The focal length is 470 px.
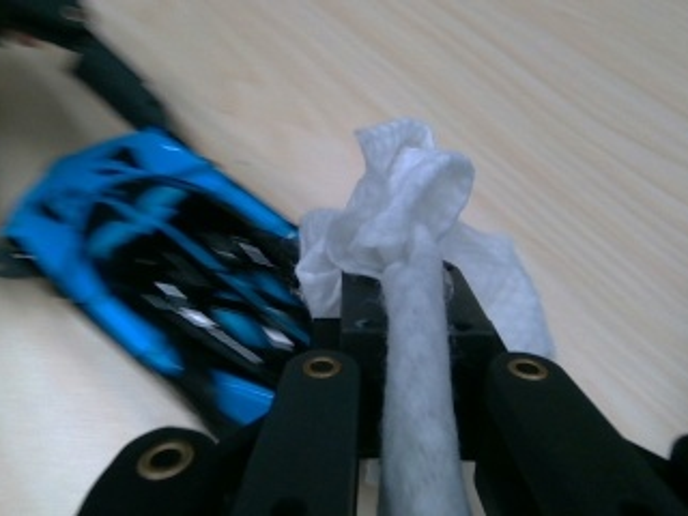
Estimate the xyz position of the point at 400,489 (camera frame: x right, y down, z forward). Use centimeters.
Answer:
(0.8, 3.2, 6.4)

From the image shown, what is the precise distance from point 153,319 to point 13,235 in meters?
0.06

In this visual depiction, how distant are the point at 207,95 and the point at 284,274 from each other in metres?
0.12

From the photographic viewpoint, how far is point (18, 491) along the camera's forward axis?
135 mm

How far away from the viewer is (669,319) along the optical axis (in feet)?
0.56

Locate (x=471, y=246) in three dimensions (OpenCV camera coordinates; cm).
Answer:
(3.1, -0.3, 11.1)

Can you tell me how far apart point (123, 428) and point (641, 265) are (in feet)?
0.64

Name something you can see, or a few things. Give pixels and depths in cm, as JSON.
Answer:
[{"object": "crumpled white wipe", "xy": [411, 216], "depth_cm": 9.7}, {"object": "car", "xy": [153, 280], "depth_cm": 14.0}]

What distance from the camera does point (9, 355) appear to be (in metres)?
0.15

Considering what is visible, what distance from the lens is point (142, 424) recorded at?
14.5 centimetres

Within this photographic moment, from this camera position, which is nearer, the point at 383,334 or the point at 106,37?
the point at 383,334

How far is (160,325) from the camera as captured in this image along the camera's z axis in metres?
0.13

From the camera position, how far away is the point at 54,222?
0.494 ft

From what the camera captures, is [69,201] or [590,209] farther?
[590,209]

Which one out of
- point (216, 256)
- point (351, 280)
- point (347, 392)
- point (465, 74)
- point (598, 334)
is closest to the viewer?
point (347, 392)

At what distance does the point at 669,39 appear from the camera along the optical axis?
251mm

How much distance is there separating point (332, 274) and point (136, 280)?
2.67 inches

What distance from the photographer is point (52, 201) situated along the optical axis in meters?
0.16
